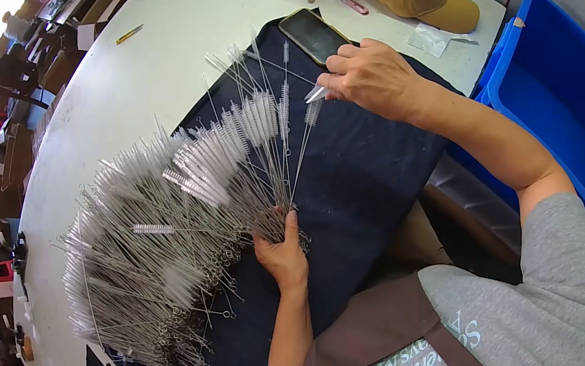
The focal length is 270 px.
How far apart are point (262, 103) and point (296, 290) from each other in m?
0.337

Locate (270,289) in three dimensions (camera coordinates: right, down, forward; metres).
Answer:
(-0.041, 0.182, 0.441)

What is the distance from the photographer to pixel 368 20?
18.99 inches

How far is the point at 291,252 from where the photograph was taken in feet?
1.196

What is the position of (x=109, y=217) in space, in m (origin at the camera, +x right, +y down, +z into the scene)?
(-0.307, 0.049, 0.373)

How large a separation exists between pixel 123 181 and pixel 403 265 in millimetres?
491

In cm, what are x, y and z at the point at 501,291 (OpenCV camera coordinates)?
(18.5, 9.3, 17.4)

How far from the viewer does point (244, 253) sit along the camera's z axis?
1.493 ft

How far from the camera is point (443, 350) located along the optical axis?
17.2cm

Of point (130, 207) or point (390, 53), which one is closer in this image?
point (390, 53)

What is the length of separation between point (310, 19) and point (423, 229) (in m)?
0.498

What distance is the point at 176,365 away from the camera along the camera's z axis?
441 mm

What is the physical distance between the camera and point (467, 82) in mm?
415

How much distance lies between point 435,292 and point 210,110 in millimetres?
495

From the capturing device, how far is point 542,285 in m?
0.145

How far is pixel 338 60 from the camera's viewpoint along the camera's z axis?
27.3 cm

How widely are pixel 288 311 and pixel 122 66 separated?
0.781 m

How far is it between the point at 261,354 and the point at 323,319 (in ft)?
0.439

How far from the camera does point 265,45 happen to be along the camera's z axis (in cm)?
51.5
